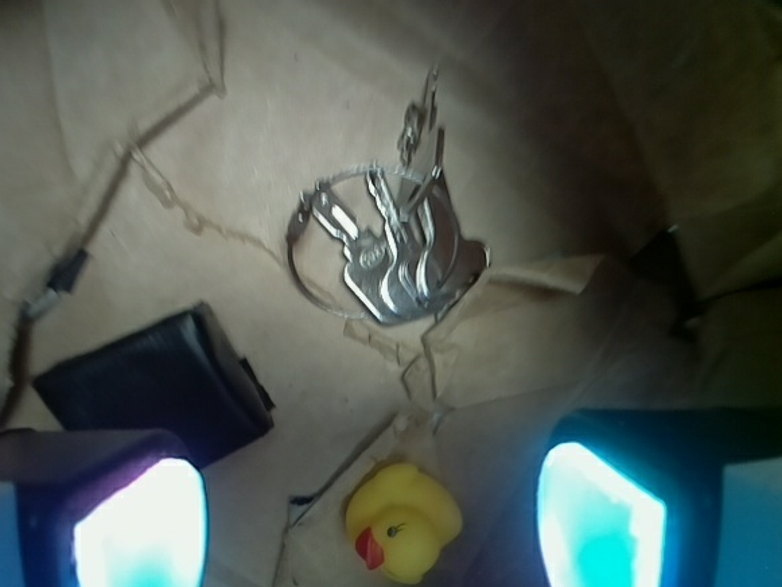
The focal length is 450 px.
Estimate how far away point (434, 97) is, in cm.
14.0
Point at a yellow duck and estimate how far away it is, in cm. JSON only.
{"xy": [403, 516], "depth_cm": 12.4}
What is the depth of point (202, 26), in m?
0.132
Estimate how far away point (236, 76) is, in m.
0.134
